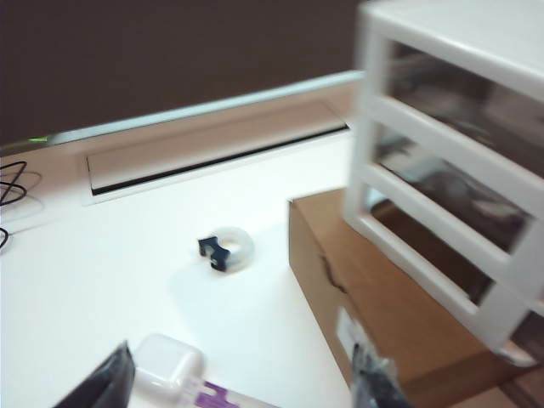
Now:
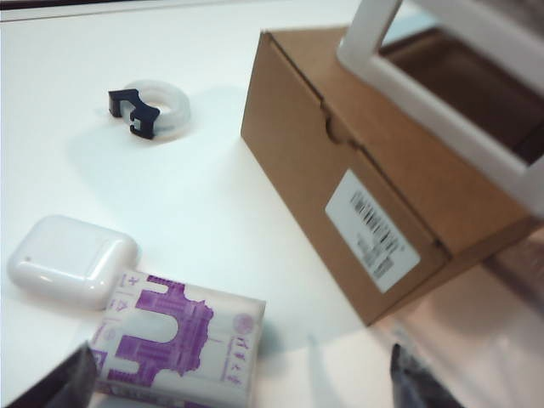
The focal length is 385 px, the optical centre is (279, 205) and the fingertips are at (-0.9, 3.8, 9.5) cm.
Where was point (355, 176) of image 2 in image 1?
[346, 311]
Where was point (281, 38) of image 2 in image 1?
[303, 204]
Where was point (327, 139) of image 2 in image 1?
[328, 281]
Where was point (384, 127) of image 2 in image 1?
[369, 273]
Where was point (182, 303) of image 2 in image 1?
[222, 403]
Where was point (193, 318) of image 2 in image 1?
out of view
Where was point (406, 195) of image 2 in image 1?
[373, 332]
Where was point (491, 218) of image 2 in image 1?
[445, 353]
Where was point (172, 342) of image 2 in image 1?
out of view
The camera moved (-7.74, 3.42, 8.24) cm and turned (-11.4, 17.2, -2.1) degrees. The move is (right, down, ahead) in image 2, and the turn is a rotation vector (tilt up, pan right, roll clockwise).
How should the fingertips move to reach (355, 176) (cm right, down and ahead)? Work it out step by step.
In image 1: (346, 311)
Lens distortion: small
Without the rotation = (346, 311) rotated by (11.4, -17.2, 2.1) degrees = (226, 231)
Shift in x = 226 - 355 = -129 px
Pixels from centre = 226 - 279 = -53 px
Depth = (focal length * move right - pixels from centre * move ahead) / shift = (385 * (-7.74) - (-53) * 8.24) / (-129) = (-2979.9 - (-436.72)) / (-129) = -2543.18 / (-129) = 19.7 cm
Right of the camera = (x - centre x) * depth / focal length = (355 - 279) * 19.7 / 385 = 3.9 cm
Down from the camera = (y - centre y) * depth / focal length = (176 - 205) * 19.7 / 385 = -1.5 cm
From the fingertips = (right, down, depth) - fingertips = (3.9, -1.5, 19.7) - (-0.9, 3.8, 9.5) = (4.8, -5.3, 10.2) cm
Between the fingers? no
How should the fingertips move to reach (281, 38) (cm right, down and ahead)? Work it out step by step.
In image 1: (303, 204)
Lens distortion: small
Without the rotation = (303, 204) rotated by (11.4, -17.2, 2.1) degrees = (186, 123)
Shift in x = 186 - 281 = -95 px
Pixels from centre = 186 - 279 = -93 px
Depth = (focal length * move right - pixels from centre * move ahead) / shift = (385 * (-7.74) - (-93) * 8.24) / (-95) = (-2979.9 - (-766.32)) / (-95) = -2213.58 / (-95) = 23.3 cm
Right of the camera = (x - centre x) * depth / focal length = (281 - 279) * 23.3 / 385 = 0.1 cm
Down from the camera = (y - centre y) * depth / focal length = (38 - 205) * 23.3 / 385 = -10.1 cm
From the fingertips = (right, down, depth) - fingertips = (0.1, -10.1, 23.3) - (-0.9, 3.8, 9.5) = (1.0, -13.9, 13.8) cm
Between the fingers? no
